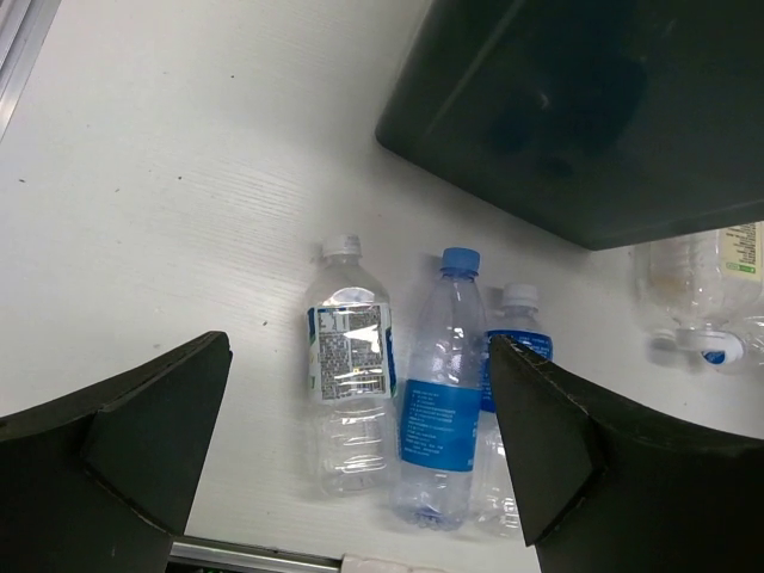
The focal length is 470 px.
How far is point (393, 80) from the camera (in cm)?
44.5
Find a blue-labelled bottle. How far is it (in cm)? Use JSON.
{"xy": [494, 510], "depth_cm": 38.6}
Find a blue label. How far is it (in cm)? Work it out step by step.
Position in the image: (438, 423)
Edges: (433, 469), (445, 385)
Size in pixels = √((445 − 433)² + (469 − 385)²) = 85 px
Physical size ≈ 6.3 cm
Distance from the camera = focal length × physical size ÷ size in pixels = 470 × 6.3 ÷ 85 = 34.8 cm
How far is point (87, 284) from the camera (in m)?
0.361
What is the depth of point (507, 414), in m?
0.128
